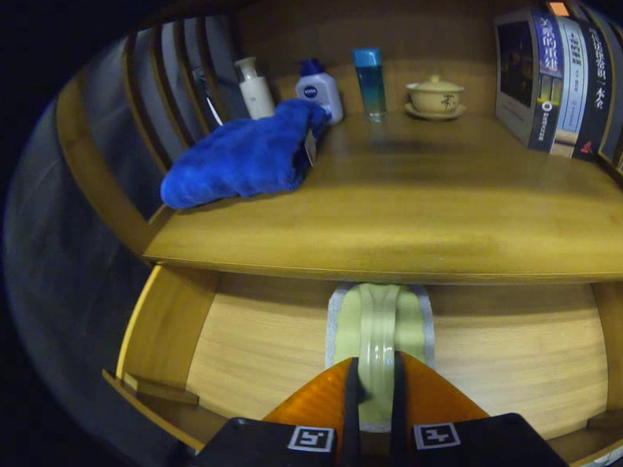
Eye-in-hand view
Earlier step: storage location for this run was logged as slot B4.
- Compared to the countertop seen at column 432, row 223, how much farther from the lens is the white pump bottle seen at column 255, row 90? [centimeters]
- about 19.1 cm
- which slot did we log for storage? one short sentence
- The storage location was logged as slot B4.
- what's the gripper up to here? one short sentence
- It seems to be picking up or placing a light green item with a grey edge in an open drawer.
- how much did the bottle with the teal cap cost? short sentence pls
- I can't tell its price from the photo.
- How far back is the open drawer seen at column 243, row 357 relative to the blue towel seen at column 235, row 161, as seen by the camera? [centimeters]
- about 4.2 cm
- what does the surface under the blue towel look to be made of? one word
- Wood
